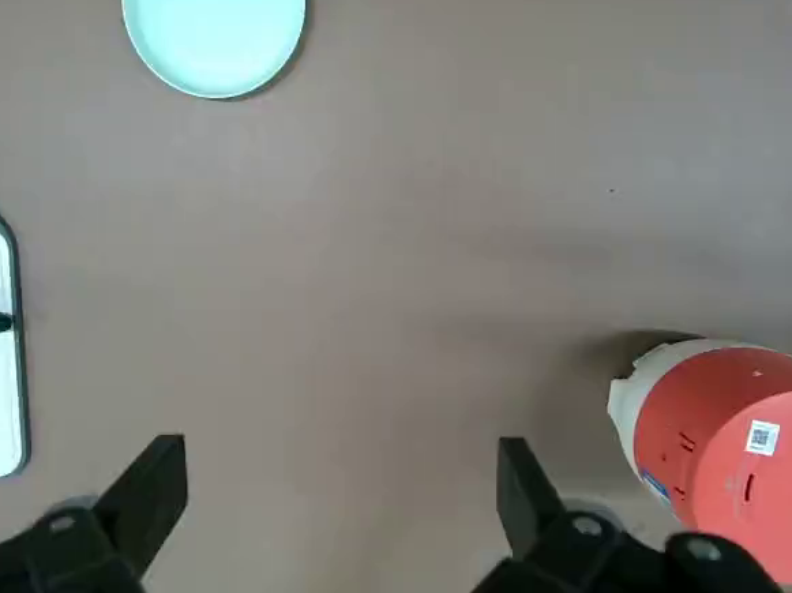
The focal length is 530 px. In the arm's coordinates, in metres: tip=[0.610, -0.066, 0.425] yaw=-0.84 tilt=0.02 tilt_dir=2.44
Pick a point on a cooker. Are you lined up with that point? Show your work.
Cooker: at (713, 436)
Going straight down, the gripper lands at: (378, 269)
Gap right in the picture: about 0.267 m
Gap up in the picture: about -0.113 m
Picture right, in the arm's axes = (cos(yaw), sin(yaw)) = (cos(-0.84), sin(-0.84)) = (0.667, -0.745)
Picture up, in the arm's axes = (-sin(yaw), cos(yaw)) = (0.745, 0.667)
Move = gap right * picture right + gap up * picture up = 0.267 * (0.667, -0.745) + (-0.113) * (0.745, 0.667) = (0.094, -0.274) m
Goal = tip + move = (0.610, -0.066) + (0.094, -0.274) = (0.704, -0.340) m
Length of the move = sqrt(0.094^2 + (-0.274)^2) = 0.290 m
Lined up (within 0.02 m)? 0.290 >= 0.02, so no
